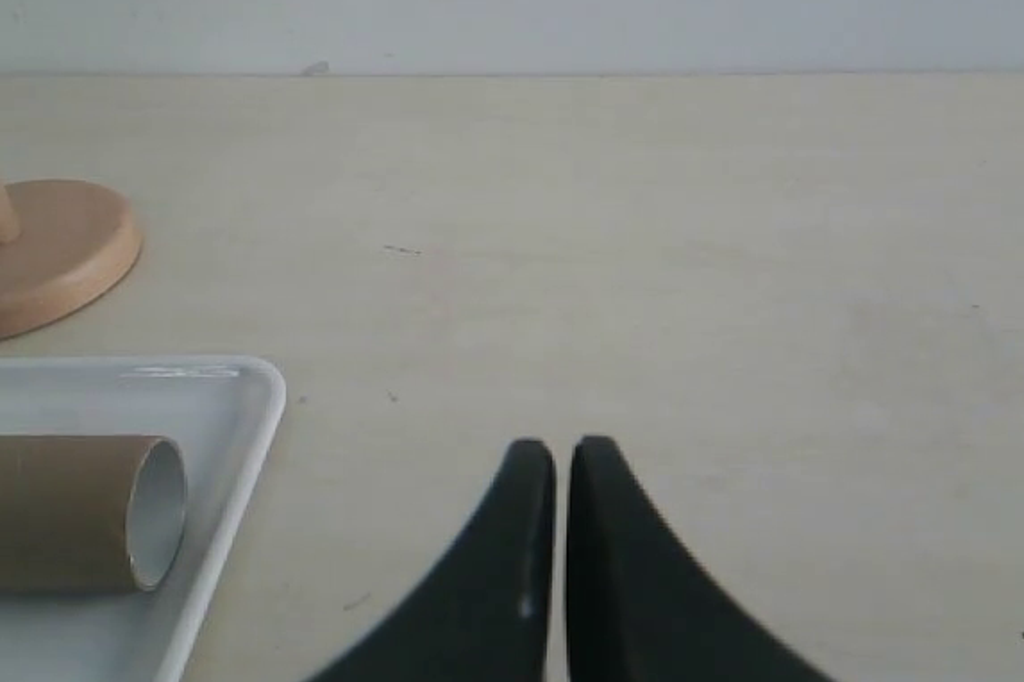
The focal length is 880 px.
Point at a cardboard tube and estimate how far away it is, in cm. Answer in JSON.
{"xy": [93, 507], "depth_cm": 28.6}
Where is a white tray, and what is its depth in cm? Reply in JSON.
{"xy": [93, 665], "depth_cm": 28.8}
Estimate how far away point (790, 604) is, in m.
0.302
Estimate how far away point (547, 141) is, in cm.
58.8
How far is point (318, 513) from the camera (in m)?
0.338
